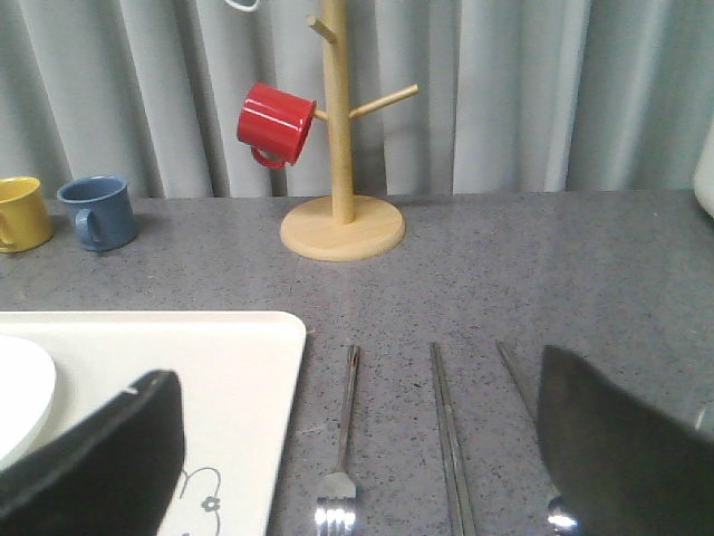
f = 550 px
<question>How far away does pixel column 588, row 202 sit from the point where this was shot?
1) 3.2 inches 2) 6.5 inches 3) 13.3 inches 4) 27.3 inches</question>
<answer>4) 27.3 inches</answer>
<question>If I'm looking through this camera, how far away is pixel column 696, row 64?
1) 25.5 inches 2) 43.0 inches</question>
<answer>1) 25.5 inches</answer>
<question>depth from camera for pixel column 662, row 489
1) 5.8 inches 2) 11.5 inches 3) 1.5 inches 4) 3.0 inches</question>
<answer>4) 3.0 inches</answer>
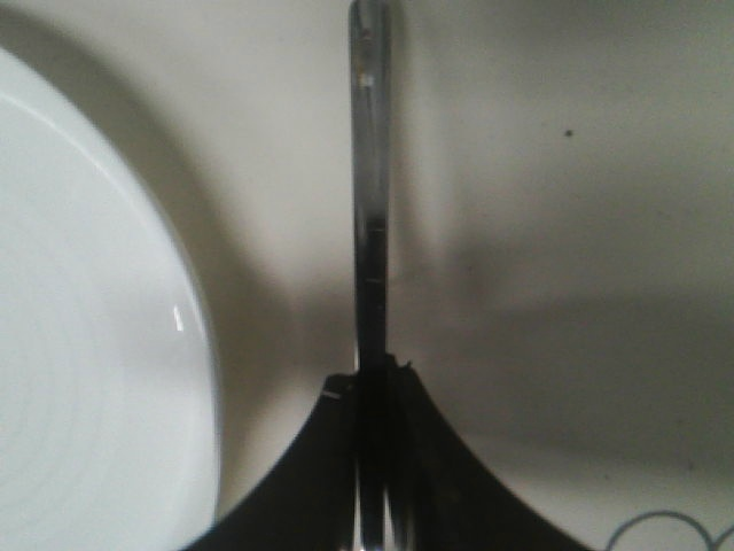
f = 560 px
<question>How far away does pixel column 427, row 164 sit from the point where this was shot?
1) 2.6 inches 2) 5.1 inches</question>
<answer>2) 5.1 inches</answer>
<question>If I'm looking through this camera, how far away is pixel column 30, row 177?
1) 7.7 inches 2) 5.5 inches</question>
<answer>2) 5.5 inches</answer>
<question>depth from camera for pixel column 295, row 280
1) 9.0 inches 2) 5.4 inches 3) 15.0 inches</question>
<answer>2) 5.4 inches</answer>
